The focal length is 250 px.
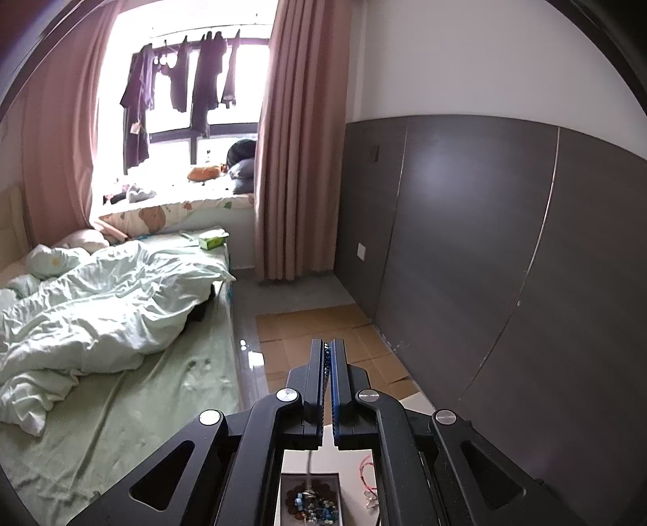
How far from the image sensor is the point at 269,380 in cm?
107.0

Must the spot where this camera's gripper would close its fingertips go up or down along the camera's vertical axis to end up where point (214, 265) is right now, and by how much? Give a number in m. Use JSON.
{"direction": "up", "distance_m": 0.094}

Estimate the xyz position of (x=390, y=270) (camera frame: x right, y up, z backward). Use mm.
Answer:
(332, 56, -1251)

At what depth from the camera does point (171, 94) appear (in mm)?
1239

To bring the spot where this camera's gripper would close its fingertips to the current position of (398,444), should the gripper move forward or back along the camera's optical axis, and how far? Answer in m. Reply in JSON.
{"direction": "back", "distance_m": 0.077}

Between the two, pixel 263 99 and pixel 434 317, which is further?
pixel 263 99

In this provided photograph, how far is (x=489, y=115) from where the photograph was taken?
0.549m

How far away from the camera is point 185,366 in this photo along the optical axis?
1.858ft

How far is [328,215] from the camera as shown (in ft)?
5.571

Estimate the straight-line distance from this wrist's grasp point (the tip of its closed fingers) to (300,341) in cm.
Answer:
123.6

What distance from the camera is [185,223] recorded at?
145.9 cm

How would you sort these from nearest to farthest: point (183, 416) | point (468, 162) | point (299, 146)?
point (183, 416)
point (468, 162)
point (299, 146)

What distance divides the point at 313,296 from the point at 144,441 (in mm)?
1418

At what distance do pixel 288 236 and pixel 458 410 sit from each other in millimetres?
1392

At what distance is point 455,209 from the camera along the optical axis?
2.623 feet

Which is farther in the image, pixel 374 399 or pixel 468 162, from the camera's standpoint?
pixel 468 162

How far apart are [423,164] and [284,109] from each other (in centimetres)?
89.3

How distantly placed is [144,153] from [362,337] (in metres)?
2.141

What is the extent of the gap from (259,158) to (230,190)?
16.13 inches

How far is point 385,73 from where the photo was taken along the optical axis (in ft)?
3.336

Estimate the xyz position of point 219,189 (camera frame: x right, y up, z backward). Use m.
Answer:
(-0.798, 0.689, -1.662)

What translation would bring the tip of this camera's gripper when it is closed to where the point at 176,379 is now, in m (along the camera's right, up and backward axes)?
(-0.386, -0.218, -0.392)

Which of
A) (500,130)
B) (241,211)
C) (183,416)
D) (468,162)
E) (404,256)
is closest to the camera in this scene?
(183,416)

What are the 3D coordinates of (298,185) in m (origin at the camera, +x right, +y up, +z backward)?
(-0.176, 0.604, -1.492)

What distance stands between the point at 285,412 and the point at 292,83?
1627 mm

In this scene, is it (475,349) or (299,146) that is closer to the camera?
(475,349)

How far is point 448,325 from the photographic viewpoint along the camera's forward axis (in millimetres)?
893
